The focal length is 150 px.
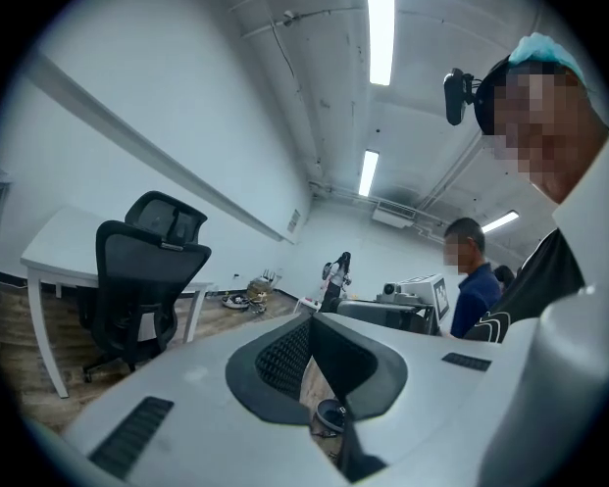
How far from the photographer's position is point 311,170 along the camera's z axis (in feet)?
10.49

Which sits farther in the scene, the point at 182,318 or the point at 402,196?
the point at 402,196

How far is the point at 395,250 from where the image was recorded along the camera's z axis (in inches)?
141.50

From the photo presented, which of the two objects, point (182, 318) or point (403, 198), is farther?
point (403, 198)

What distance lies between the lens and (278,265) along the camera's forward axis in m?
3.82

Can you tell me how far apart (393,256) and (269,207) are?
3323 millimetres

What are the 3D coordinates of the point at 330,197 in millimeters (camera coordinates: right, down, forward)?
(774, -1353, 4182)

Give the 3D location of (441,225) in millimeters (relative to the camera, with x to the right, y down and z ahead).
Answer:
(3042, -381, 2564)

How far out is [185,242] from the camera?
0.52 meters

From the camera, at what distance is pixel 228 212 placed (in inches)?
72.88

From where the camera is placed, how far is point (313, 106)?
174.5 cm

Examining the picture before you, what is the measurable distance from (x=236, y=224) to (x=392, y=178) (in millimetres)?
3139

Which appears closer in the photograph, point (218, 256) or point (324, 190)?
point (218, 256)

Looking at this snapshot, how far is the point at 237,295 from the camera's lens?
2337 mm

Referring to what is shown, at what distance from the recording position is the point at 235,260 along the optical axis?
235.7cm

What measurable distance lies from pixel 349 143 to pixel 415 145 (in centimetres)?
111.5

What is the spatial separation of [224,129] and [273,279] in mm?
3241

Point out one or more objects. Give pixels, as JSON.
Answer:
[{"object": "chair", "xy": [138, 276]}]
